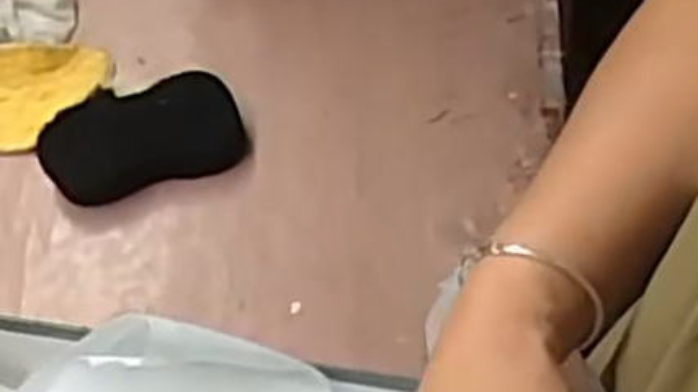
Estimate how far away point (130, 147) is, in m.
0.72
